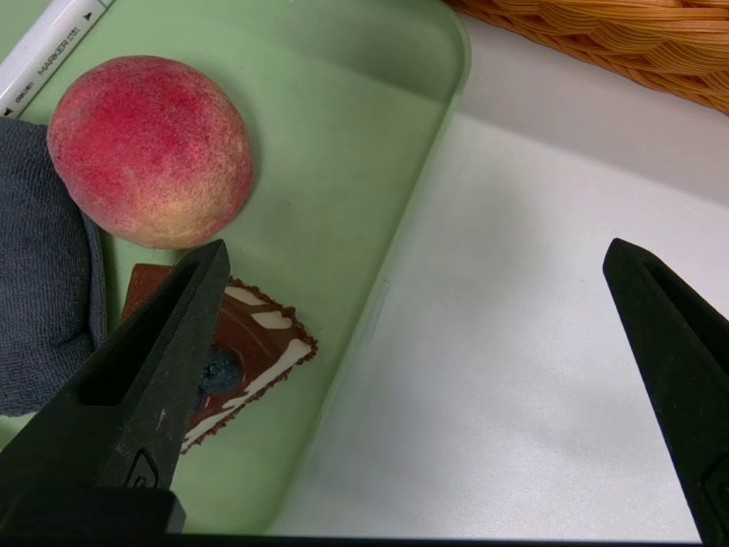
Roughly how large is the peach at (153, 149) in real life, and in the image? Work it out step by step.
Real span ≈ 6.8 cm
Opposite edges: (83, 210), (222, 91)
Span in pixels = √((222 − 83)² + (210 − 91)²) = 183 px
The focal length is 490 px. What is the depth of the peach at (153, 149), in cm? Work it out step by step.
Distance from the camera = focal length × real span / span in pixels = 490 × 6.8 / 183 = 18.2 cm
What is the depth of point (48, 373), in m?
0.191
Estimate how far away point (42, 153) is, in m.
0.211
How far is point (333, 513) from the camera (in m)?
0.217
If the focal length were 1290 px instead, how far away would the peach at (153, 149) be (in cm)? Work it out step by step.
Distance from the camera = focal length × real span / span in pixels = 1290 × 6.8 / 183 = 47.9 cm
